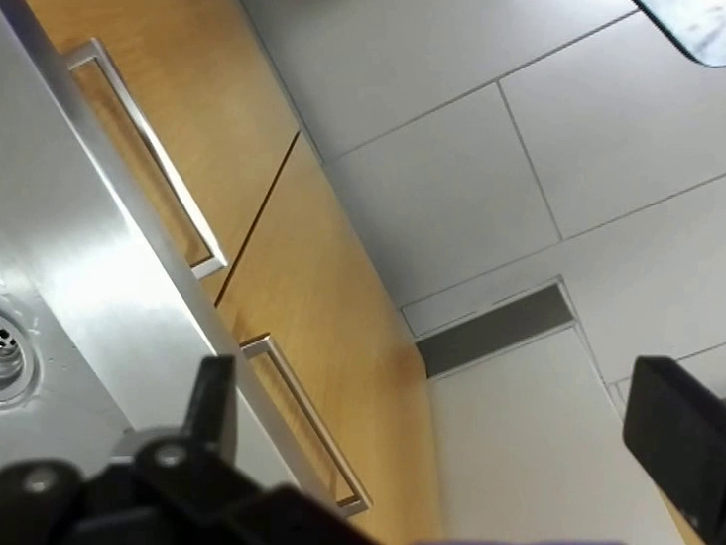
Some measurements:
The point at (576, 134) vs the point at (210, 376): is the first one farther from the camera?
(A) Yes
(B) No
A
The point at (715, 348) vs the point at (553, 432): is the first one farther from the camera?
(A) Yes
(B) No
A
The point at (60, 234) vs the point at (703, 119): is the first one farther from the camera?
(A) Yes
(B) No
B
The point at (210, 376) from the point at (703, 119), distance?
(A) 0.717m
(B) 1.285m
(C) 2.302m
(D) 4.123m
B
